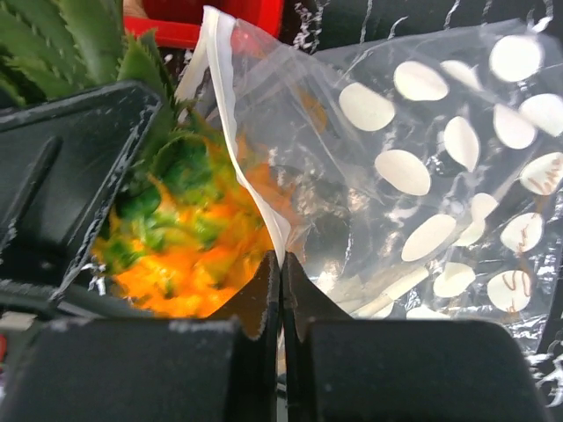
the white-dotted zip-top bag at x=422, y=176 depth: 29 cm
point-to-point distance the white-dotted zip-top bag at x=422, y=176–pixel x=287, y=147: 12 cm
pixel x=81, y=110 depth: 11 cm
